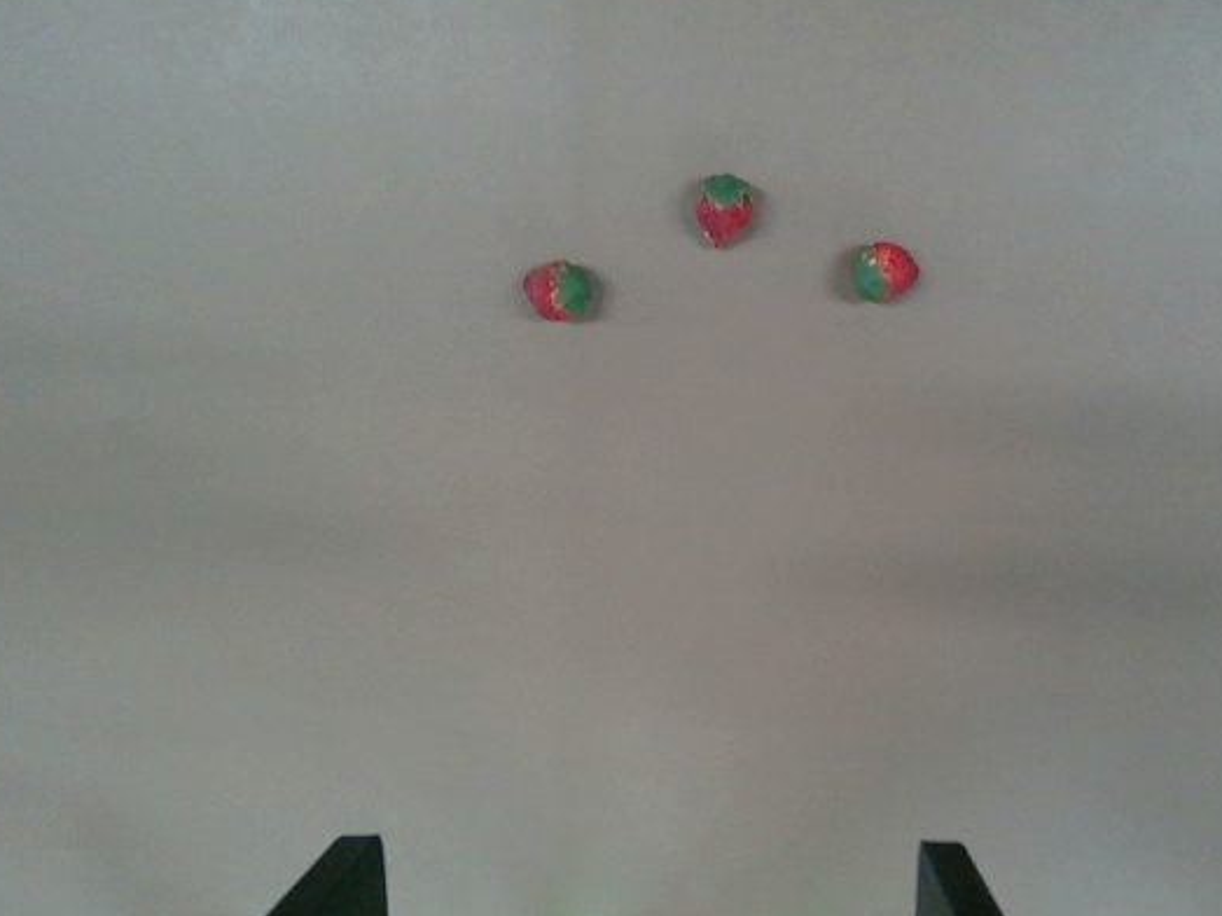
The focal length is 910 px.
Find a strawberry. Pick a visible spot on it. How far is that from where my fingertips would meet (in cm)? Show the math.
Where the fingertips would meet: at (661, 861), depth ≈ 16.4 cm
Strawberry: at (727, 199), depth ≈ 46.4 cm
Ahead = object depth - fingertip depth = 46.4 - 16.4 = 30.0 cm
Right of the fingertips ≈ 1.4 cm
Down from the fingertips ≈ -23.0 cm
Total distance = √(ahead² + right² + down²) = √(30.0² + 1.4² + (-23.0)²) = 37.8 cm
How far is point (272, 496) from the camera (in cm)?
55.5
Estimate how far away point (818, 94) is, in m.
0.47
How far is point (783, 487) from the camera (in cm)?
55.1
